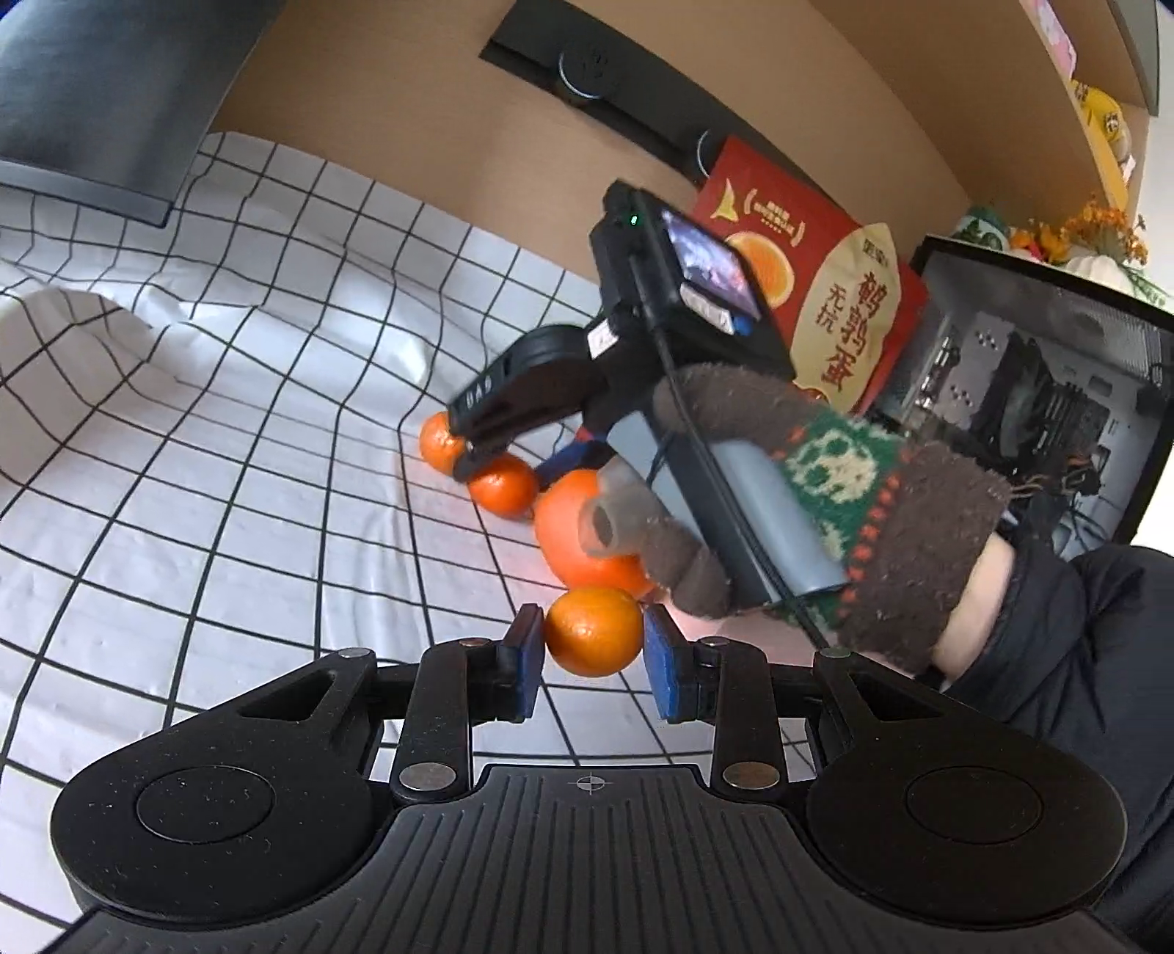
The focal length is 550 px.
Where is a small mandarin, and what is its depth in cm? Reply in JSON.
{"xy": [593, 630], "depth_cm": 13.0}
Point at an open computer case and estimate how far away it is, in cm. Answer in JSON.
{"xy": [1028, 382], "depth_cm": 42.4}
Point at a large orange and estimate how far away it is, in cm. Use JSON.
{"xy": [558, 526], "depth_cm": 28.7}
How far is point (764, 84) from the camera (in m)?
0.43
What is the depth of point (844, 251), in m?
0.45
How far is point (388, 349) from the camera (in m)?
0.38
